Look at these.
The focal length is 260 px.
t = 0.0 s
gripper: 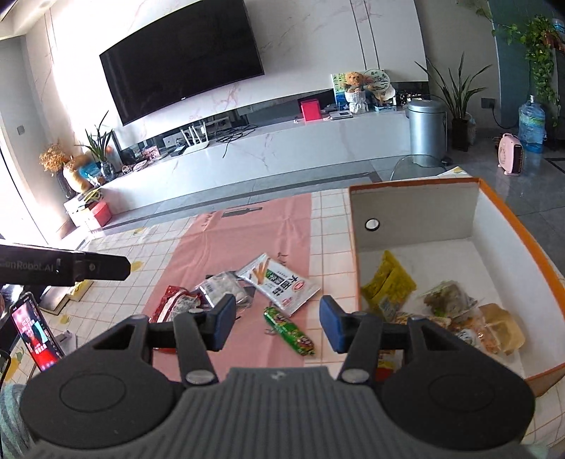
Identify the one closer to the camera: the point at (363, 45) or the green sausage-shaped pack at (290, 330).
the green sausage-shaped pack at (290, 330)
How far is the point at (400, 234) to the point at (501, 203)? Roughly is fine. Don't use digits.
seventeen centimetres
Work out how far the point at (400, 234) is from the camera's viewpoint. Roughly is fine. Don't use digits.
thirty-eight centimetres
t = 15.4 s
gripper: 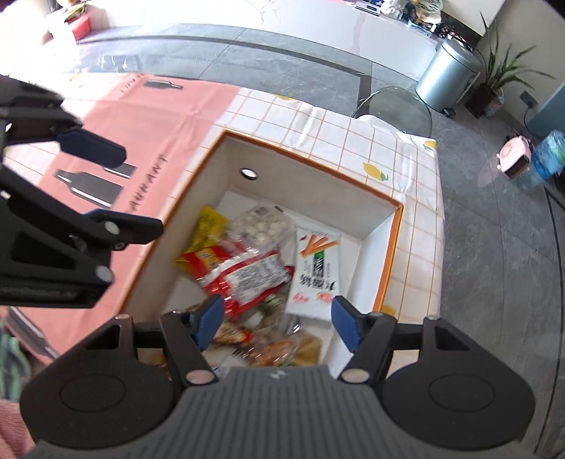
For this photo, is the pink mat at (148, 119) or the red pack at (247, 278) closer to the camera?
the red pack
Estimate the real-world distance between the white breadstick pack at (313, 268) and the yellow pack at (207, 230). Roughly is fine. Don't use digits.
thirteen centimetres
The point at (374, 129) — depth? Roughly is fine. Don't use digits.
forty-four centimetres
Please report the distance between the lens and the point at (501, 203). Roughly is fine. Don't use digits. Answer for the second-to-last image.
twenty-five centimetres
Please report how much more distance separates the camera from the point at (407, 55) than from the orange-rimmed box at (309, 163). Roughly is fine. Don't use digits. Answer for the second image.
eighty-five centimetres
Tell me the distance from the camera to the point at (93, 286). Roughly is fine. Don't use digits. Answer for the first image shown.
fifty-two centimetres
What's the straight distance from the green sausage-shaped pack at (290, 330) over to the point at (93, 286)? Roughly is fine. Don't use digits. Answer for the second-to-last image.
fifty-one centimetres
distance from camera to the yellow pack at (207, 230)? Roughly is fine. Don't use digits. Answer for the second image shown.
twenty-nine centimetres
